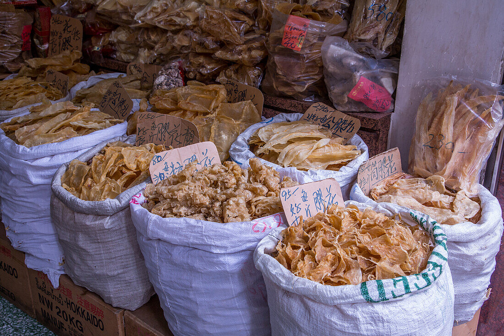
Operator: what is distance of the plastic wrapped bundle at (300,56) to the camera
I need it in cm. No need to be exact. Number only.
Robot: 205
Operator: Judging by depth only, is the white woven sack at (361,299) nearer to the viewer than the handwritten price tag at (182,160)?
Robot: Yes
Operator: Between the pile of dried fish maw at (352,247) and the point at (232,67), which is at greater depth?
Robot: point at (232,67)
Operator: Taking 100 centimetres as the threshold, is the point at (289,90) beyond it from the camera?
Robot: Yes
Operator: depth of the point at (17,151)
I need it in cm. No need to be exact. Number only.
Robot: 184
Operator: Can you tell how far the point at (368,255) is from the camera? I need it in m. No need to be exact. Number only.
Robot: 1.23
